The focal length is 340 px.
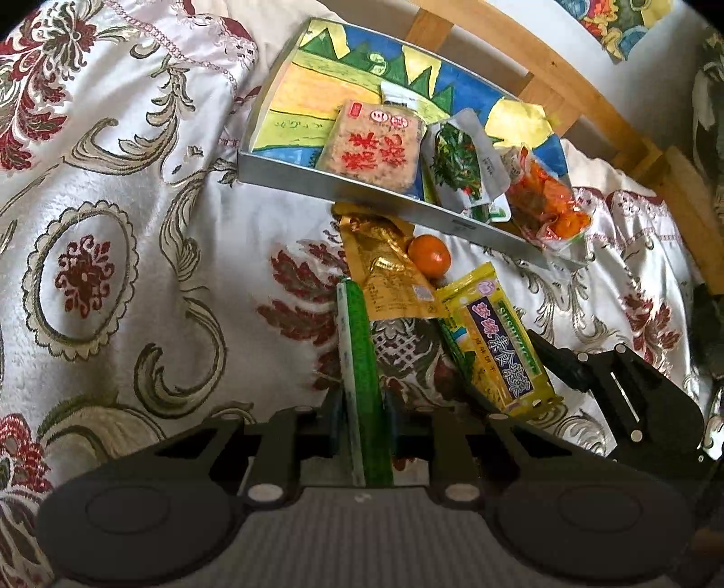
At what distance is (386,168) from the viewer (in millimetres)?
245

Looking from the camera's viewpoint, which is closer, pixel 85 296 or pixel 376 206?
pixel 85 296

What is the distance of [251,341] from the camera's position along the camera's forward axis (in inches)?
6.73

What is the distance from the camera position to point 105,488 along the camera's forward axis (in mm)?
47

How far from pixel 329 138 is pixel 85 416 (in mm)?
256

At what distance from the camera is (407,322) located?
0.221 metres

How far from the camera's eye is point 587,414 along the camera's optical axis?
214 mm

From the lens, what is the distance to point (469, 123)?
0.840 ft

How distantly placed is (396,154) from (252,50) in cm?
17.9

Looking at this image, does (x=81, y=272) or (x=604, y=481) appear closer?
(x=604, y=481)

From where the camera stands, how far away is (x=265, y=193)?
0.230 meters

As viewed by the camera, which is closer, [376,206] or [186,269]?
[186,269]

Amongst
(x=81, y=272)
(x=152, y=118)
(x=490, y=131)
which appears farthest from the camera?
(x=490, y=131)

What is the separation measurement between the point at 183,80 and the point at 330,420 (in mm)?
252

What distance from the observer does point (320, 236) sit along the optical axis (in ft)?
0.746

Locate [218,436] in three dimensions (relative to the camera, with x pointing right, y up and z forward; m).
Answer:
(-0.038, -0.032, 0.079)

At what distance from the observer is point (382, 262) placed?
0.731ft

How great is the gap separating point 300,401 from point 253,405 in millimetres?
25

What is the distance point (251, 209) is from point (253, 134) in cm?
7.7

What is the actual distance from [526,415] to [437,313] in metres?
0.091

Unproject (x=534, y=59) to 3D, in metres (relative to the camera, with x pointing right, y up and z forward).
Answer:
(0.242, 0.362, 0.325)

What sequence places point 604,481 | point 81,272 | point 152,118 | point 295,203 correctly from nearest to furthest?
point 604,481 → point 81,272 → point 152,118 → point 295,203

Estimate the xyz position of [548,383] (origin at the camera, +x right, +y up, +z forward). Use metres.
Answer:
(0.119, -0.045, 0.191)
